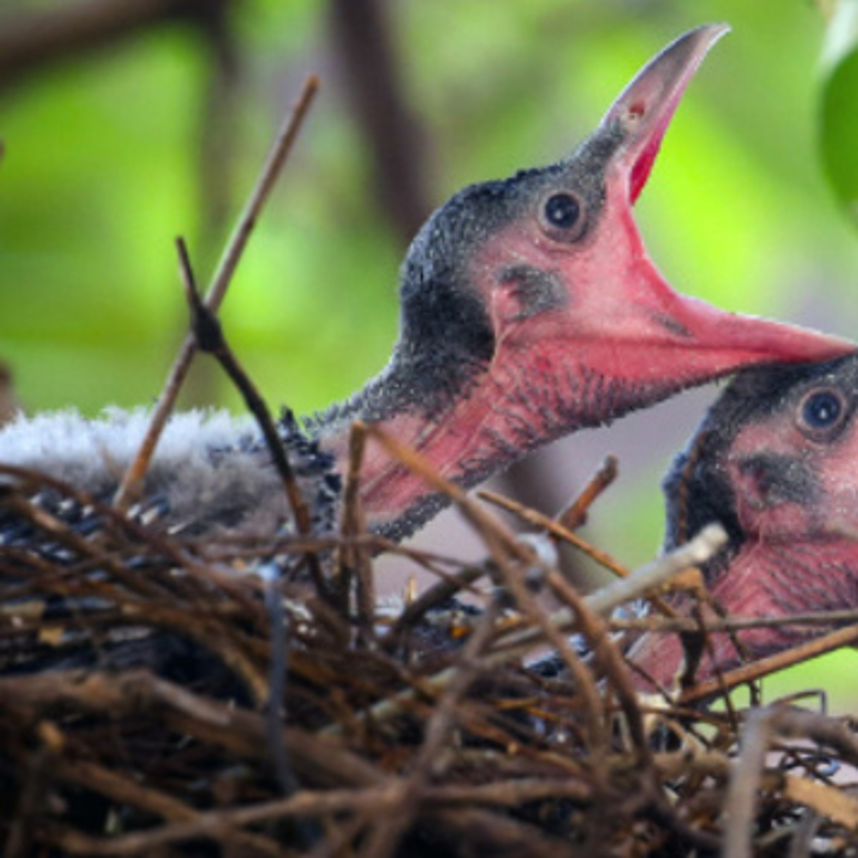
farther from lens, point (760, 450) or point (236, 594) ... point (760, 450)
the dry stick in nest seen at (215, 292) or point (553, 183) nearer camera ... dry stick in nest seen at (215, 292)
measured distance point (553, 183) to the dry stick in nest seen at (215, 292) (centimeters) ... 9.1
